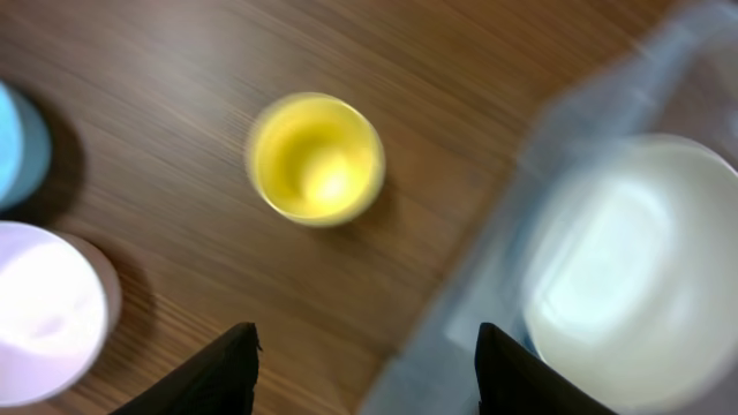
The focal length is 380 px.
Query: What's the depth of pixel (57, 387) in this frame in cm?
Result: around 25.0 cm
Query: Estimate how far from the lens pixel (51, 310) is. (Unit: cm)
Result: around 28.2 cm
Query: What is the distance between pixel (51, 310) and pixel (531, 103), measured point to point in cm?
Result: around 42.5 cm
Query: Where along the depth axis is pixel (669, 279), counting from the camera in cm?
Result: around 31.6 cm
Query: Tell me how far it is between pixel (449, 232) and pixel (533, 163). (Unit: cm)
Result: around 9.9 cm
